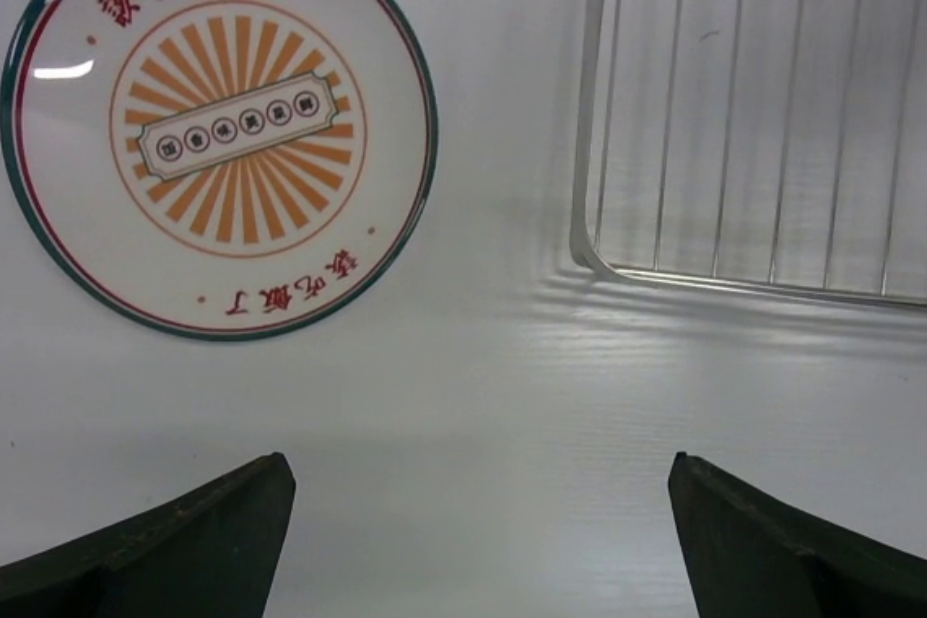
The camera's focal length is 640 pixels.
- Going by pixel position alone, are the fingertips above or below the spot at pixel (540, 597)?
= Above
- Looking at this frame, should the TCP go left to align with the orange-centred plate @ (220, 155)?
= Yes
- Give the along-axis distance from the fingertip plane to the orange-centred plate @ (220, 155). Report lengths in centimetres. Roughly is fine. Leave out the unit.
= 21
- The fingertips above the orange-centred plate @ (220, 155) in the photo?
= No
